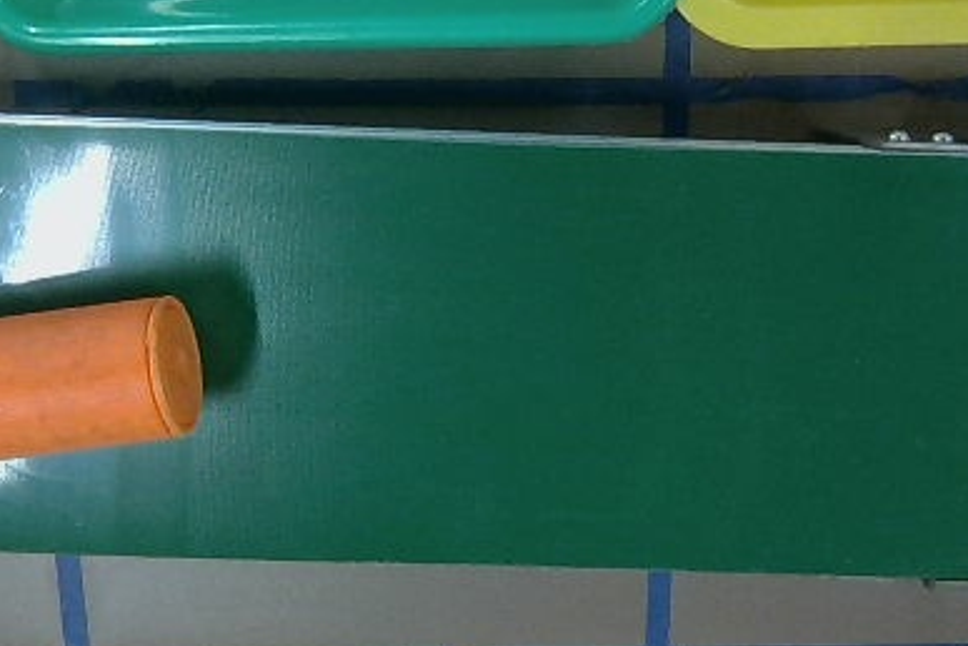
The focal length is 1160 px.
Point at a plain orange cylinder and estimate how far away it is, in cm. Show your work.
Location: (101, 376)
Edges: (42, 314), (60, 451)
Span in the image = √((60 − 42)² + (451 − 314)²) = 138 px
Real span ≈ 4.3 cm
Distance from the camera = focal length × real span / span in the image = 1160 × 4.3 / 138 = 36.1 cm
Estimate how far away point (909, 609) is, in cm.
49.4
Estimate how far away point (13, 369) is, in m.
0.36
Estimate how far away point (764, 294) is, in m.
0.39
